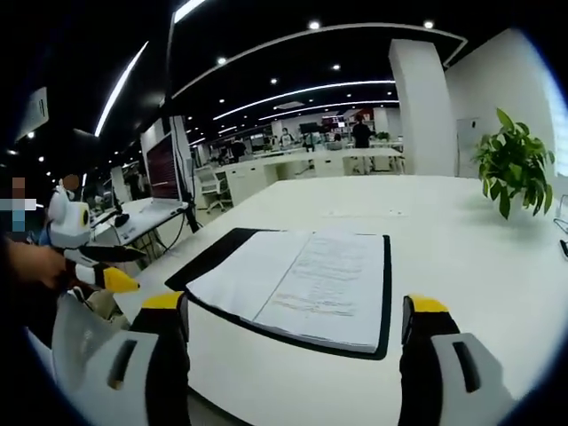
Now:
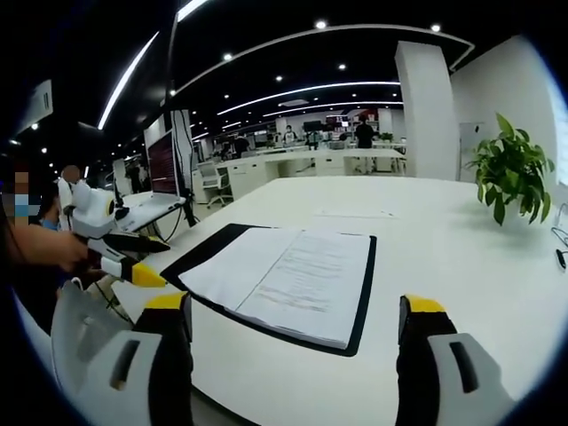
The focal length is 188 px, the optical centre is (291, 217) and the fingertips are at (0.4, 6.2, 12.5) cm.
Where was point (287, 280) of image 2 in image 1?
[305, 284]
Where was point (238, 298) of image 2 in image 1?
[254, 307]
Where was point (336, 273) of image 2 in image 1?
[355, 275]
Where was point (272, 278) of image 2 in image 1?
[288, 283]
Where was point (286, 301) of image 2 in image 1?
[306, 307]
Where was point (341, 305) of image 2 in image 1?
[365, 308]
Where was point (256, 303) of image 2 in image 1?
[274, 312]
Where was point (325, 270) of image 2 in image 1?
[343, 272]
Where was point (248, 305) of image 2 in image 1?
[266, 314]
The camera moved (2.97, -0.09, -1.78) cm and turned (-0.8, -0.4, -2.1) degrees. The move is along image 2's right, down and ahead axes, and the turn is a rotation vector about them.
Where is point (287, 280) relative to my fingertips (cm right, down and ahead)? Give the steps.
Match in image 1: (305, 284)
Lens distortion: small
Without the rotation = (305, 284) rotated by (0.8, 0.4, 2.1) degrees = (304, 282)
Parallax in x = 304 - 287 = 17 px
Pixels from centre = 304 - 291 = 13 px
Depth = (focal length * move right - pixels from centre * move ahead) / parallax = (188 * 2.97 - 13 * (-1.78)) / 17 = (558.36 - (-23.14)) / 17 = 581.5 / 17 = 34.2 cm
Right of the camera: about -0.6 cm
Down from the camera: about 11.8 cm
From the fingertips = (right, down, depth) - fingertips = (-0.6, 11.8, 34.2) - (0.4, 6.2, 12.5) = (-1.0, 5.6, 21.7) cm
Between the fingers? no
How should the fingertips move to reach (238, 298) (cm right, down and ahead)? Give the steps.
Match in image 1: (254, 307)
Lens distortion: too large to triangulate
Depth by eye: about 30.2 cm
Right of the camera: about -9.4 cm
Down from the camera: about 14.4 cm
From the fingertips = (right, down, depth) - fingertips = (-9.4, 14.4, 30.2) - (0.4, 6.2, 12.5) = (-9.8, 8.2, 17.7) cm
Between the fingers? no
